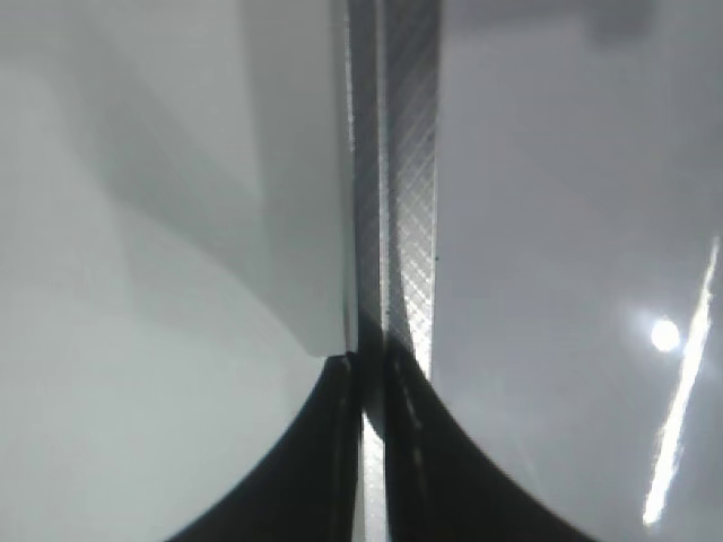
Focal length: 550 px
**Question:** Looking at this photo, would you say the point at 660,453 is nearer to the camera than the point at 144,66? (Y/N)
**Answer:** N

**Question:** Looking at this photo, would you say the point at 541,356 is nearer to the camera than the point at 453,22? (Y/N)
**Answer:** N

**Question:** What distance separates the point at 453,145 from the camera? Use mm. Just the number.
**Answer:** 114

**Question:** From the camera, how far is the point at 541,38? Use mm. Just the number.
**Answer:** 107

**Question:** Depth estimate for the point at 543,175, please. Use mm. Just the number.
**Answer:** 120

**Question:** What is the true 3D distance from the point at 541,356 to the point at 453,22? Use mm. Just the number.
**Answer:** 86

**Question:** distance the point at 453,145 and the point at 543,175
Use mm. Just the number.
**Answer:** 22

